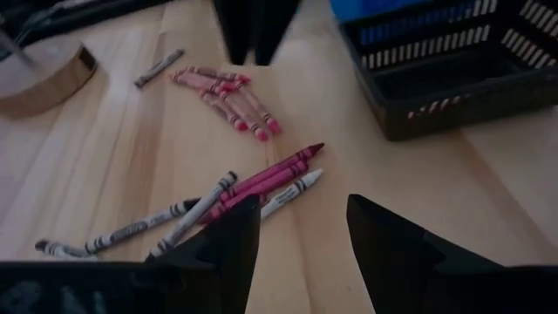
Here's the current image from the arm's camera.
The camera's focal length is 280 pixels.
Going sideways, which direction moves the gripper away from the silvery-grey crayon at pixel (x=105, y=241): right or left?
[a] right [b] left
Answer: a
which way from the pink crayon at pixel (x=253, y=125) are the jaws in the image, right or left?
[a] left [b] right
Answer: b
The silvery-grey crayon at pixel (x=105, y=241) remains still. In the picture, must the pink crayon at pixel (x=253, y=125) travel down or up to get to it?
[a] up [b] down
Answer: b
